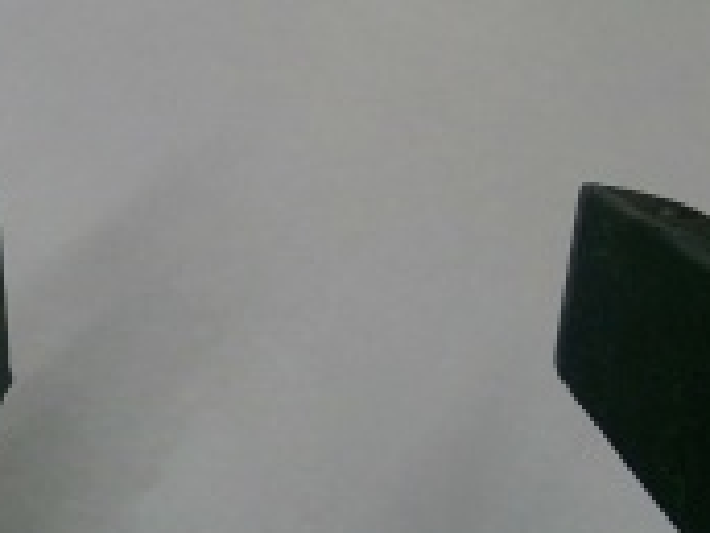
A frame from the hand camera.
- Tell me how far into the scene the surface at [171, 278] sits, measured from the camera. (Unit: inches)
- Somewhere near 6 inches.
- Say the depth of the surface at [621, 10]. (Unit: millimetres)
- I'd estimate 256 millimetres.
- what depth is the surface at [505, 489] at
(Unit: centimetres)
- 17 centimetres from the camera.
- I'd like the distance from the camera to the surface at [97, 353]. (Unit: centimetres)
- The surface at [97, 353] sits about 14 centimetres away.
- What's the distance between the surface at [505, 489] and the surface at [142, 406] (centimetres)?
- About 7 centimetres, straight-line.
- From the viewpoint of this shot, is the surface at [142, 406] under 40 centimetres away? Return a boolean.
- true
